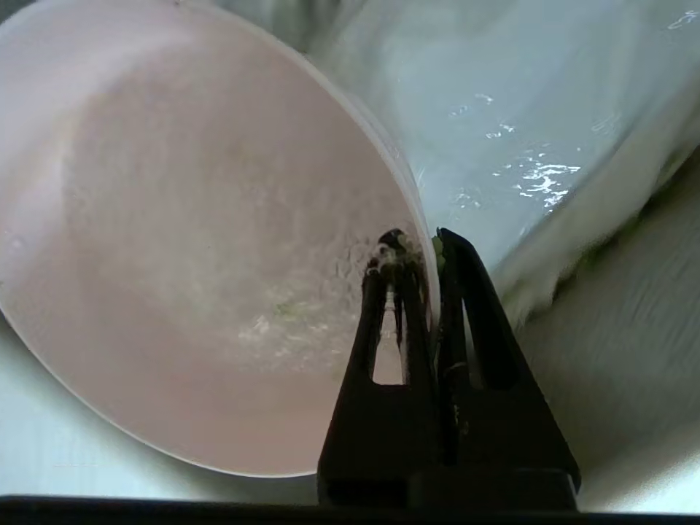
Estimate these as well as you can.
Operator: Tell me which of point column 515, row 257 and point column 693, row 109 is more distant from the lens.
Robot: point column 515, row 257
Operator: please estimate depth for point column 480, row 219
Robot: 374 mm
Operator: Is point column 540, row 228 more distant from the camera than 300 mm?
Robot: yes
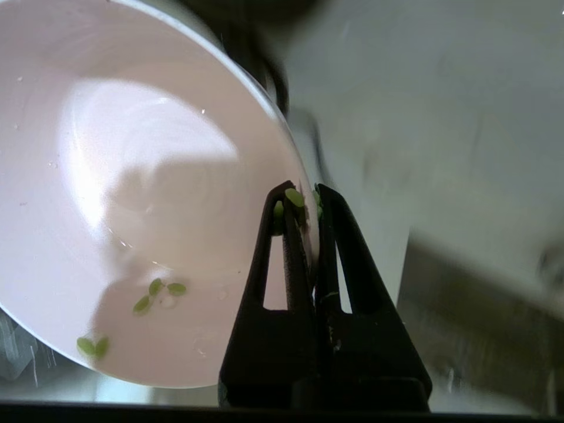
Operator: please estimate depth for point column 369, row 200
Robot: 578 mm
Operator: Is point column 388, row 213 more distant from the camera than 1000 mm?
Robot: no
